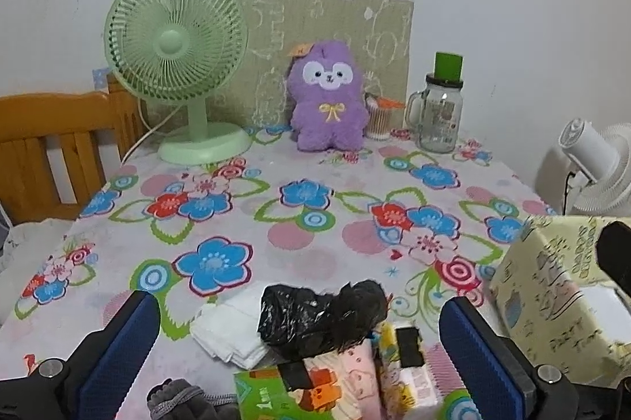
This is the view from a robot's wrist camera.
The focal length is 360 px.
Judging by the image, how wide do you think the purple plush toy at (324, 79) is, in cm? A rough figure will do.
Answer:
12 centimeters
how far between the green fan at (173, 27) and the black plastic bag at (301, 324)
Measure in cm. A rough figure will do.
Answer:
41 centimeters
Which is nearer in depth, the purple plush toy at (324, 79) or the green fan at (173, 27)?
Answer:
the green fan
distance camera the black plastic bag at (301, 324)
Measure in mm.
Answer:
218 millimeters
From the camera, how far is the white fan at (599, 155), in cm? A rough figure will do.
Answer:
60 centimeters
